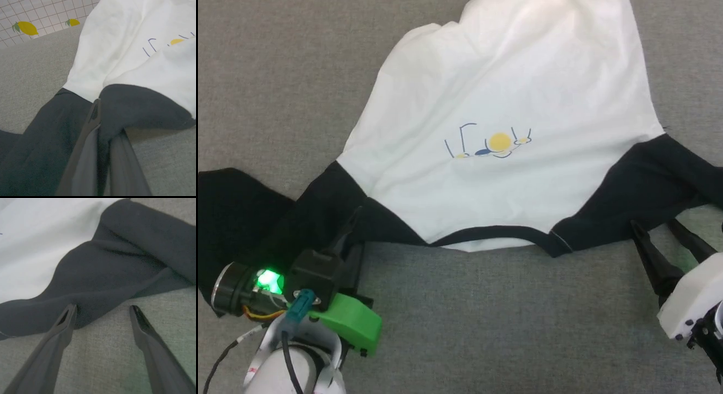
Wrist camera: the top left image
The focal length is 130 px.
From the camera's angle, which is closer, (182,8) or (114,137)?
(114,137)

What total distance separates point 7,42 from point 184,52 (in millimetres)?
901

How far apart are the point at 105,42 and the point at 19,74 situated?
0.494ft

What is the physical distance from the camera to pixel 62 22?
2.391ft

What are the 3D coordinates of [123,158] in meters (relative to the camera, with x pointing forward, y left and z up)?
(0.063, -0.012, -0.028)

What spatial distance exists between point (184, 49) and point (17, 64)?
26.6 cm

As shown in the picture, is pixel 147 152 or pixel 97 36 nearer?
pixel 147 152

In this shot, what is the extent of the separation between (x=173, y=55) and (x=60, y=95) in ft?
0.484

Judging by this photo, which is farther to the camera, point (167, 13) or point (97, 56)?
point (167, 13)

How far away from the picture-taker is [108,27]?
212mm

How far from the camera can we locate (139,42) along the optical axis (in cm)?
19.5

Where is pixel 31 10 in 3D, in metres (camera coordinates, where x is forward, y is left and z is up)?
(0.650, 0.342, 0.446)

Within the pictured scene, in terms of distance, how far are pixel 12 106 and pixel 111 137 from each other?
16.0 centimetres

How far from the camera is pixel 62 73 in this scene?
0.640ft

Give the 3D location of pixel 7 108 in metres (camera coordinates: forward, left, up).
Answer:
(0.177, 0.122, -0.014)

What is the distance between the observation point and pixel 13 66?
236mm

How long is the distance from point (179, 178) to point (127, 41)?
18.3 centimetres

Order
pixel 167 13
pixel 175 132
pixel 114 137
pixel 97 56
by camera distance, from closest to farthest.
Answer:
pixel 114 137 → pixel 175 132 → pixel 97 56 → pixel 167 13

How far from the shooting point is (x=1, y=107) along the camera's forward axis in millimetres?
181

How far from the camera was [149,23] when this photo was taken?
215mm

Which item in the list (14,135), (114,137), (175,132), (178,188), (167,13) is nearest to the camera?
(114,137)

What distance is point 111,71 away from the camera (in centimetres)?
17.1

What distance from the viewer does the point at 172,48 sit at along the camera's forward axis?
0.535ft
